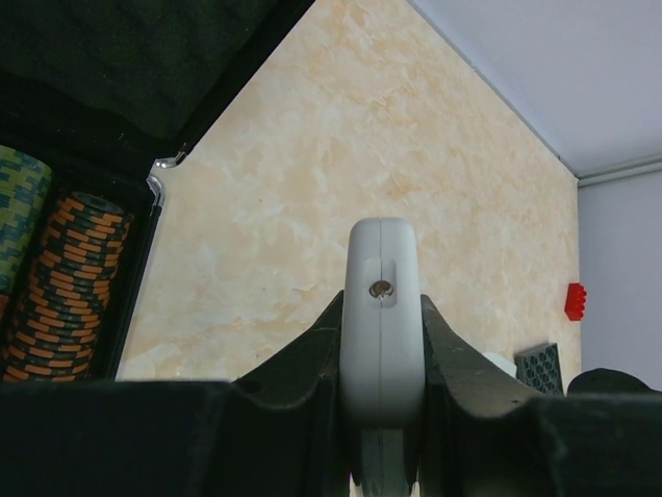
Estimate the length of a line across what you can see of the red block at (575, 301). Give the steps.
Physical span: about 6.9 cm
Opposite edges: (574, 320), (577, 283)
Span in pixels = sqrt((577 - 574)^2 + (320 - 283)^2) = 37 px
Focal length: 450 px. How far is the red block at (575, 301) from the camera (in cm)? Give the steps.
Distance = focal length * physical span / span in pixels = 450 * 6.9 / 37 = 83.9 cm
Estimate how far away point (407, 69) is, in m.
0.55
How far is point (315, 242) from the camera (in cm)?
41.0
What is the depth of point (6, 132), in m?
0.22
